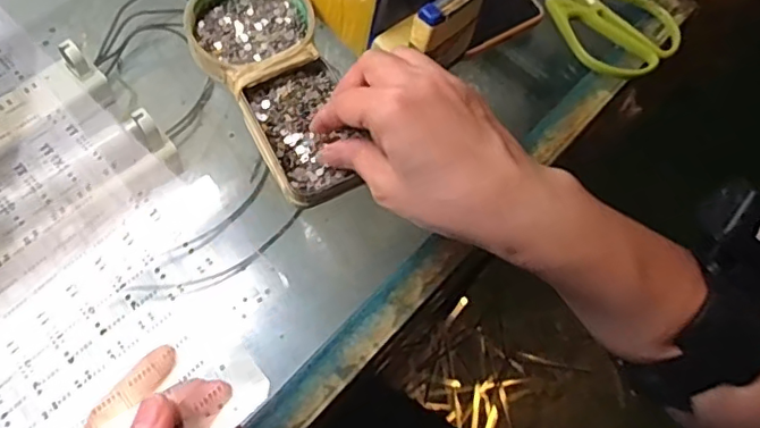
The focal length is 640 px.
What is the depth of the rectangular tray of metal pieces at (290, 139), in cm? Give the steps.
Opposite edges: (273, 62), (330, 199)
Physical size ≈ 9.0 cm
Size in the image = √((330 − 273)² + (199 − 62)²) = 148 px
Distance from the camera = focal length × physical size / size in the image = 640 × 9.0 / 148 = 38.9 cm
